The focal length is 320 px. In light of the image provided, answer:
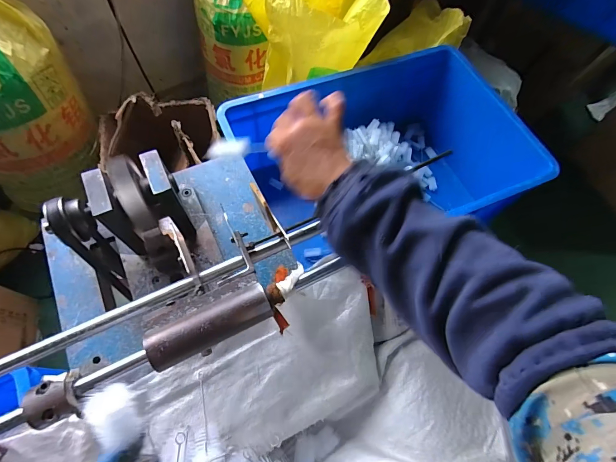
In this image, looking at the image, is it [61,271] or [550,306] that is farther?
[61,271]

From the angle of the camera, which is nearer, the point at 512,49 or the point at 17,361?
the point at 17,361

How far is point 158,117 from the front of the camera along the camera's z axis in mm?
915

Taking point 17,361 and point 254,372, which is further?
point 254,372

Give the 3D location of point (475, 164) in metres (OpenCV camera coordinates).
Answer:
(0.414, -0.164, 0.799)

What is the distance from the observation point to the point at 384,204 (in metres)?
0.272

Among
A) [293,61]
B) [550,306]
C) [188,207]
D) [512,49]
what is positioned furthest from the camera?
[512,49]

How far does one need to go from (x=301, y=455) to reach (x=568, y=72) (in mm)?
1531

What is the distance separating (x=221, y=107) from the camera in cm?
68.2

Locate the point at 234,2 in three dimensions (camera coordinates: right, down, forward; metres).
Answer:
(-0.206, -0.637, 0.905)

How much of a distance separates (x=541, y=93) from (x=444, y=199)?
90.8 cm

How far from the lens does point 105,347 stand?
1.334ft

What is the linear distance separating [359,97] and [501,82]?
18.65 inches

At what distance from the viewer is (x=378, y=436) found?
40.2cm

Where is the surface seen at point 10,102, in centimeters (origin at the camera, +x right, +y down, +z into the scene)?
(-69.1, -29.8, 75.3)

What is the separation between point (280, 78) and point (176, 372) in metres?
0.762

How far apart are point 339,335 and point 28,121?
0.920 metres

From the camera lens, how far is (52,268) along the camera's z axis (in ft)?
1.462

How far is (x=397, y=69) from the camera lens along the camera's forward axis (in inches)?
31.24

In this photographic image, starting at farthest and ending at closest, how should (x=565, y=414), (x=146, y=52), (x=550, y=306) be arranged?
(x=146, y=52) > (x=550, y=306) > (x=565, y=414)

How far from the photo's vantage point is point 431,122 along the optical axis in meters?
0.897

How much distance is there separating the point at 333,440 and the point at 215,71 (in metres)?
1.070

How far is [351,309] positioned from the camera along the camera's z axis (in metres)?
0.411
